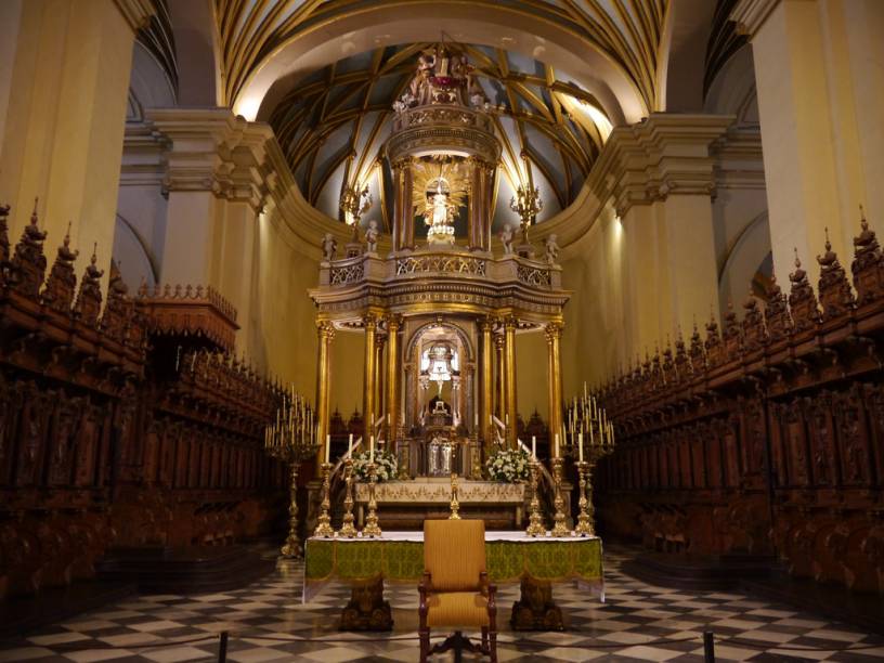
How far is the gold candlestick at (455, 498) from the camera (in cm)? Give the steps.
Endpoints: (456, 472), (454, 519)
Real size ≈ 36.8 cm
Apparent size = sqrt((456 - 454)^2 + (519 - 472)^2) = 47 px
Focal length ≈ 780 px
Distance = focal length * real size / apparent size = 780 * 36.8 / 47 = 610.7 cm
